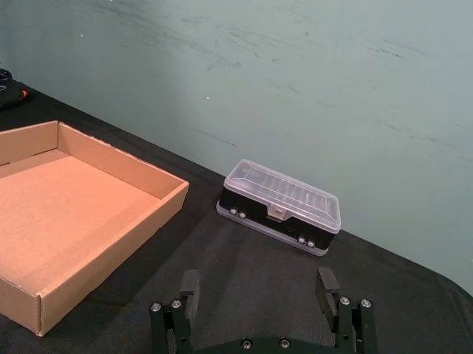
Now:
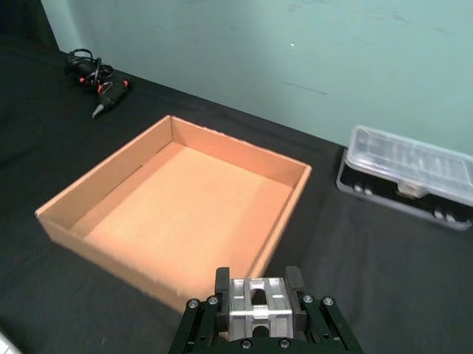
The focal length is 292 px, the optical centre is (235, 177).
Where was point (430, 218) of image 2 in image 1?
[296, 244]
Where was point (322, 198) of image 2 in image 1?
[199, 218]
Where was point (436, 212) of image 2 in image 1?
[300, 238]
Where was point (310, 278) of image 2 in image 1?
[163, 284]
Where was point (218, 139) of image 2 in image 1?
[104, 149]
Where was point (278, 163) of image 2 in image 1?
[159, 178]
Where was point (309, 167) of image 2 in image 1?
[186, 183]
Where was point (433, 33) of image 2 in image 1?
[318, 105]
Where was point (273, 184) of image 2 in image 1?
[153, 199]
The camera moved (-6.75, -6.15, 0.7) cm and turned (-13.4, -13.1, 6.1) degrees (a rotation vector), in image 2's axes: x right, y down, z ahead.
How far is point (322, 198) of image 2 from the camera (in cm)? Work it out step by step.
Same point in image 1: (199, 218)
Lens distortion: small
Without the rotation = (199, 218) rotated by (13.4, 13.1, -6.1) degrees = (267, 149)
Disparity in x = 267 - 322 = -55 px
Pixels from centre = 267 - 235 = 32 px
Depth = (focal length * move right - pixels from centre * move ahead) / disparity = (292 * (-6.75) - 32 * 0.7) / (-55) = (-1971 - 22.4) / (-55) = -1993.4 / (-55) = 36.2 cm
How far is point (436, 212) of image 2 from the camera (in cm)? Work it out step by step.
Same point in image 1: (300, 238)
Lens distortion: small
Without the rotation = (300, 238) rotated by (13.4, 13.1, -6.1) degrees = (376, 159)
Disparity in x = 376 - 436 = -60 px
Pixels from centre = 376 - 235 = 141 px
Depth = (focal length * move right - pixels from centre * move ahead) / disparity = (292 * (-6.75) - 141 * 0.7) / (-60) = (-1971 - 98.7) / (-60) = -2069.7 / (-60) = 34.5 cm
